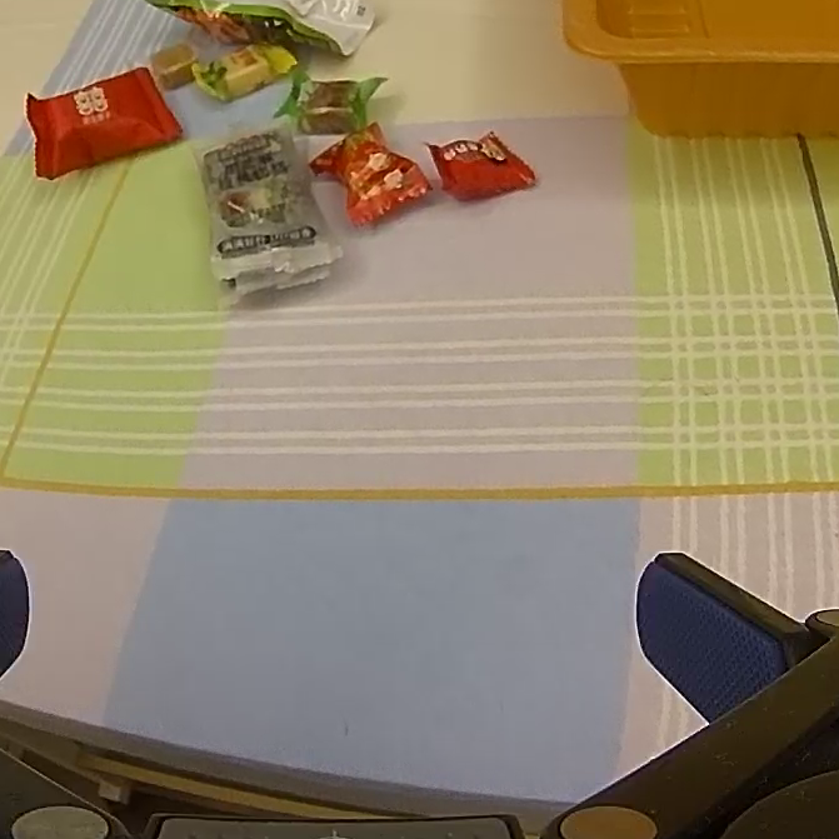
Input: Width of the grey-and-silver flat sachets please.
[a] 2.4 cm [b] 4.0 cm
Output: [b] 4.0 cm
Input: Is the long green-and-white pouch or the orange ribbed plastic tray the nearer one?
[a] the long green-and-white pouch [b] the orange ribbed plastic tray
Output: [b] the orange ribbed plastic tray
Input: Next, the distance between the grey-and-silver flat sachets at [264, 210] and the orange ribbed plastic tray at [822, 71].
[a] 8.3 cm [b] 13.3 cm [c] 21.3 cm
Output: [c] 21.3 cm
